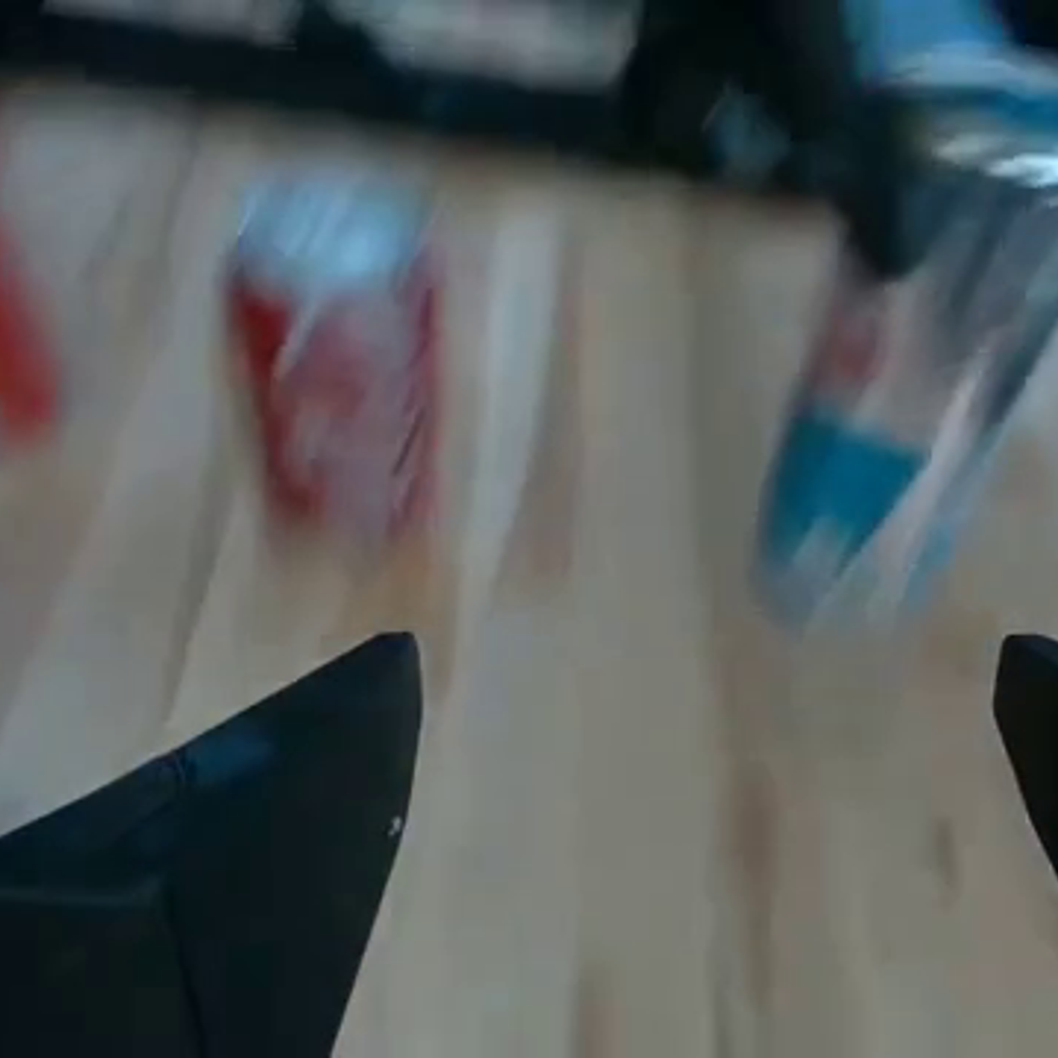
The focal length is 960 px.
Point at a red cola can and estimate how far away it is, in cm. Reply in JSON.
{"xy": [333, 280], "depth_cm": 26.1}
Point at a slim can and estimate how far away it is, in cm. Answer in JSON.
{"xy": [933, 336], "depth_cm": 21.2}
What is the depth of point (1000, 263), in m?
0.196
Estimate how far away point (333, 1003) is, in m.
0.083
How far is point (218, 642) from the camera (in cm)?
32.0
